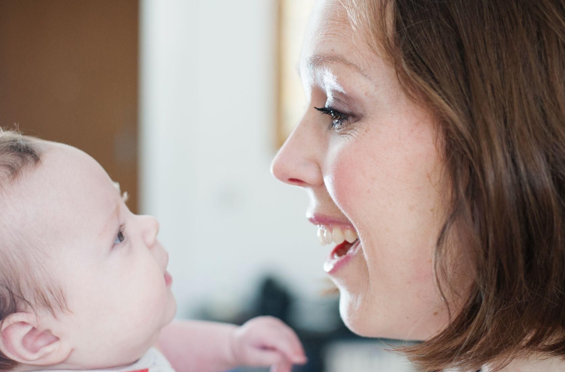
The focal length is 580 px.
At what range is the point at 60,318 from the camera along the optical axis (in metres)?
0.89

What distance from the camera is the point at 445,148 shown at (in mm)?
794

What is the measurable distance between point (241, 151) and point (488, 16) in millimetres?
2666

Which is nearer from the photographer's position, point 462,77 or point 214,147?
point 462,77

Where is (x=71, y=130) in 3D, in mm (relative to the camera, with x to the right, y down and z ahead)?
(-1825, -477, 5051)

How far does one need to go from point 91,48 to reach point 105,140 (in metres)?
0.79

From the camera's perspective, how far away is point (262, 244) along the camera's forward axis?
132 inches

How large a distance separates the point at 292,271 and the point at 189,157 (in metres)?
0.88

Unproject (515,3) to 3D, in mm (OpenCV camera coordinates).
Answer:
(294, -229, 730)

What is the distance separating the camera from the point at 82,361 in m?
0.93

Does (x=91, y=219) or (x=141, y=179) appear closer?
(x=91, y=219)

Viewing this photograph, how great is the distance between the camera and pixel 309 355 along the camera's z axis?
2735mm

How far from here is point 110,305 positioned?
0.92 meters

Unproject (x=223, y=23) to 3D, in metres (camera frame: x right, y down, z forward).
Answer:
(-0.34, -0.93, 3.31)

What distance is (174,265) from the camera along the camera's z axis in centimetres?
338

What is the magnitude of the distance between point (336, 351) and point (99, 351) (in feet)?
6.47

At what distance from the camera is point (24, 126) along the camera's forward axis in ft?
16.2

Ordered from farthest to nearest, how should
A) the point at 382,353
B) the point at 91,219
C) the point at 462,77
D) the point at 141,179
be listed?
the point at 141,179 → the point at 382,353 → the point at 91,219 → the point at 462,77

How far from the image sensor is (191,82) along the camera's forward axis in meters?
3.34

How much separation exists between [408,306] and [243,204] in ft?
8.31

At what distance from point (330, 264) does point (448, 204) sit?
0.89 ft

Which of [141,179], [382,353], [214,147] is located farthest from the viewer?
[141,179]

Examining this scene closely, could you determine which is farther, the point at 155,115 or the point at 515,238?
the point at 155,115
